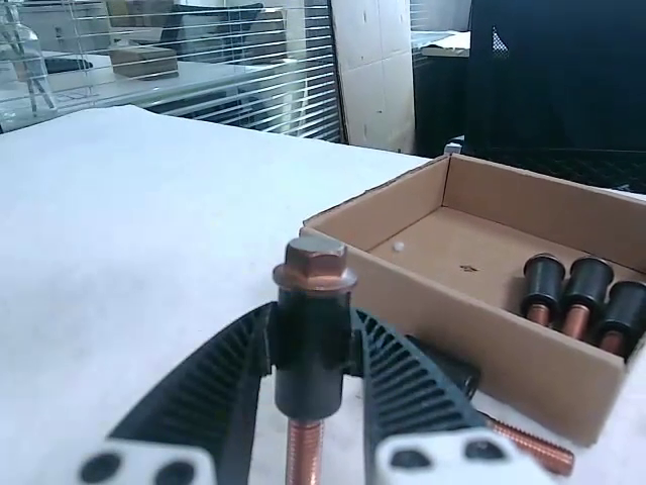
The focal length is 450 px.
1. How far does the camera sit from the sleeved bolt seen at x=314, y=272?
11.8 centimetres
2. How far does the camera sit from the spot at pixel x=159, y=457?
7.5 centimetres
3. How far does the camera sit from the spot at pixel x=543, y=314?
26.1 centimetres
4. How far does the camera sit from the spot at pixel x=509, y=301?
29.5 centimetres
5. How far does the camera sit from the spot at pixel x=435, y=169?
38.8 centimetres
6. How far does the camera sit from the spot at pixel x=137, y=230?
37.5 centimetres
